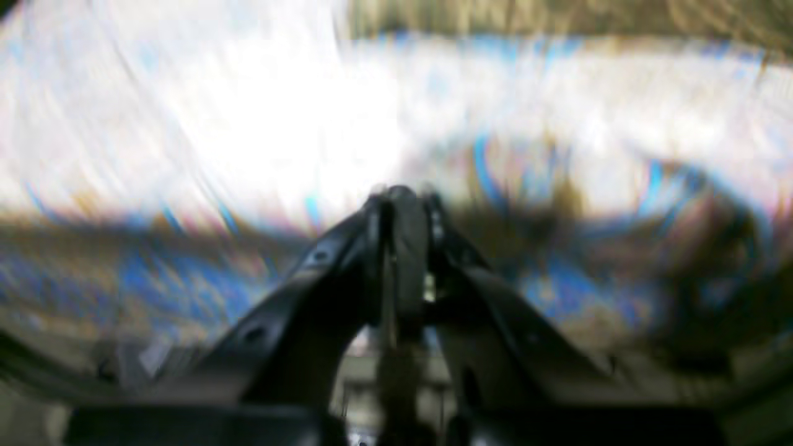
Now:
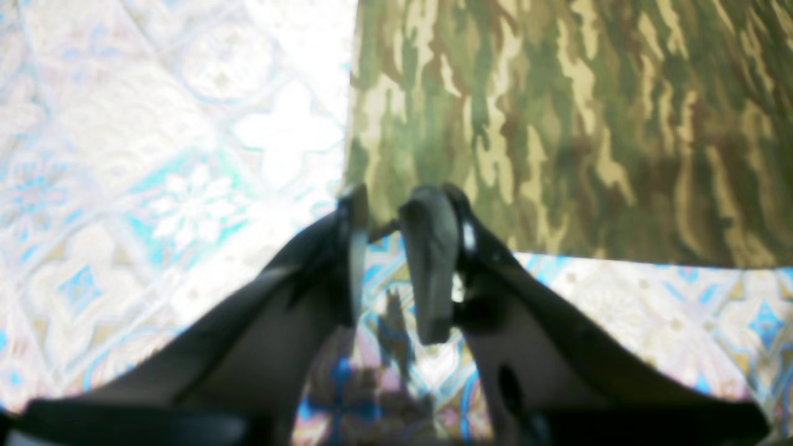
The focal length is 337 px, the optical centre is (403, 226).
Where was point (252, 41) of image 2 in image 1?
out of view
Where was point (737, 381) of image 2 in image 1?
[787, 113]
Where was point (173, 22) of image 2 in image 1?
out of view
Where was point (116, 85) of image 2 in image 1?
out of view
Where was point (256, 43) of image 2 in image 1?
out of view
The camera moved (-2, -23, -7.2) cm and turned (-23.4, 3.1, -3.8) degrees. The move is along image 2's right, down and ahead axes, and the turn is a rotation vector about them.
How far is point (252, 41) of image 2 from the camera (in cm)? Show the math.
Match in image 1: out of view, so can't triangulate
Estimated depth ≈ 26.7 cm
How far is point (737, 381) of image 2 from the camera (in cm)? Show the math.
Match in image 1: (787, 113)
Lens distortion: too large to triangulate
Estimated depth ≈ 23.2 cm
